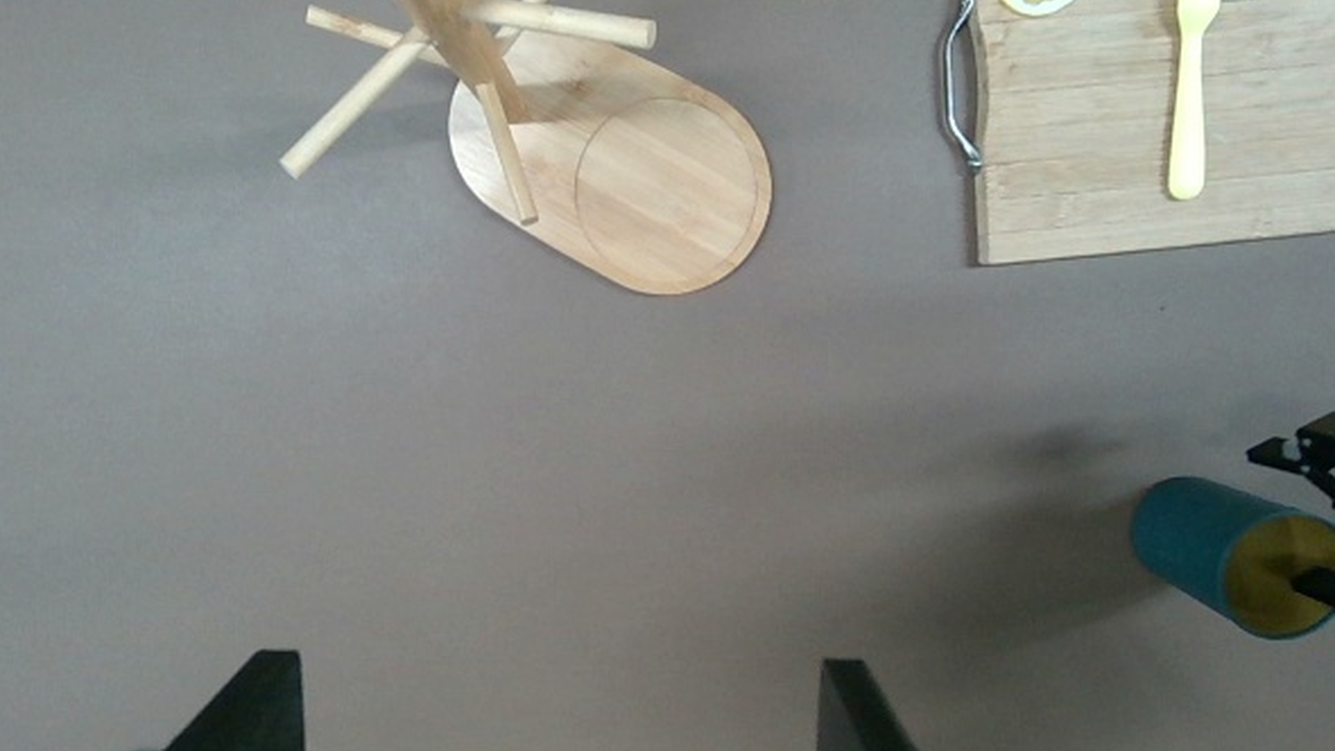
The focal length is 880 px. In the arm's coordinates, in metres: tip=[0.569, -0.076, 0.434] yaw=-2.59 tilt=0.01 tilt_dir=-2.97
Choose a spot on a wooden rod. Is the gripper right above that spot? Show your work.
Wooden rod: at (487, 93)
Spot straight below the gripper: (597, 408)
Error right in the image ≈ -0.049 m
Error up in the image ≈ 0.179 m
Image right, in the arm's axes = (cos(yaw), sin(yaw)) = (cos(-2.59), sin(-2.59)) = (-0.852, -0.524)
Image up, in the arm's axes = (-sin(yaw), cos(yaw)) = (0.524, -0.852)
Move = error right × image right + error up × image up = -0.049 × (-0.852, -0.524) + 0.179 × (0.524, -0.852) = (0.136, -0.127) m
Goal = tip + move = (0.569, -0.076) + (0.136, -0.127) = (0.705, -0.203) m
Distance to move = √(0.136² + (-0.127)²) = 0.186 m
Lined up (within 0.02 m)? 0.186 ≥ 0.02, so no
